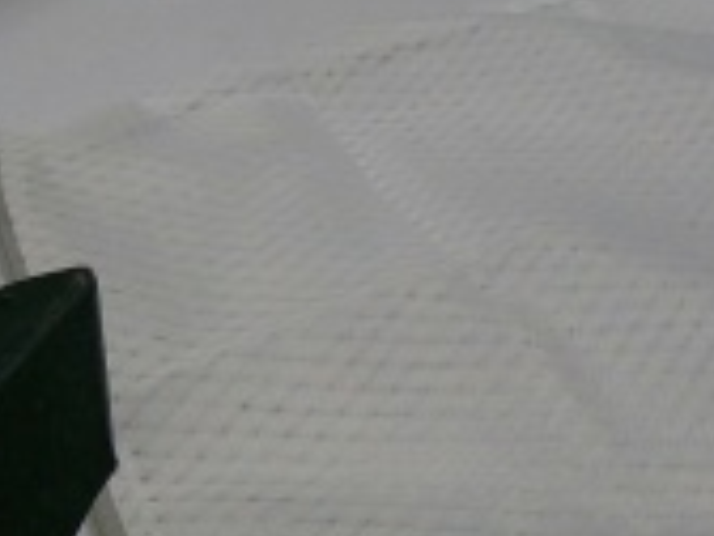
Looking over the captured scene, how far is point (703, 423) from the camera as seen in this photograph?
0.667 feet

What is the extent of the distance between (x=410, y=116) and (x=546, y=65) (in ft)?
0.18

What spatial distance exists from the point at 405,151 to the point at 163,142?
7.9 centimetres

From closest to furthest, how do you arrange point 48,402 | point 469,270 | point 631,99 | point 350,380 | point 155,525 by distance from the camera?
point 48,402 < point 155,525 < point 350,380 < point 469,270 < point 631,99

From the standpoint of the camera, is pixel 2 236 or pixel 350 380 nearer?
pixel 350 380

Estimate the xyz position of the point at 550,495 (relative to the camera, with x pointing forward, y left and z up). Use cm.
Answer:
(19.4, -4.1, -4.8)

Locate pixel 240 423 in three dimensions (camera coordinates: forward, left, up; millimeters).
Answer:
(215, 27, -36)

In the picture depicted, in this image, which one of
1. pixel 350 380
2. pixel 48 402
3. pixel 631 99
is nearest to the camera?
pixel 48 402

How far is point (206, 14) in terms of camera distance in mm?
377

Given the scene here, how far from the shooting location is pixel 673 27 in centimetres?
33.4

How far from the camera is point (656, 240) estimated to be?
0.816ft

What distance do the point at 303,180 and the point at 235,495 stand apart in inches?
4.36

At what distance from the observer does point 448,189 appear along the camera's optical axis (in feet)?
0.89

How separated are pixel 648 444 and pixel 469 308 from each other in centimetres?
5.7

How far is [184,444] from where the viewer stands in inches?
8.35

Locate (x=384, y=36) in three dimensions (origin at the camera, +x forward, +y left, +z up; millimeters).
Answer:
(345, -11, 86)

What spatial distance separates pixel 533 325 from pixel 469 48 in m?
0.14

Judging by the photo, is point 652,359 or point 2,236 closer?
point 652,359

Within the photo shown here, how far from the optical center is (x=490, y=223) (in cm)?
25.9

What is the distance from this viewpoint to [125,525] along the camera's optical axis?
0.652 feet

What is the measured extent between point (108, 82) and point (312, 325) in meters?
0.16

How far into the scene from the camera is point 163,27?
372mm
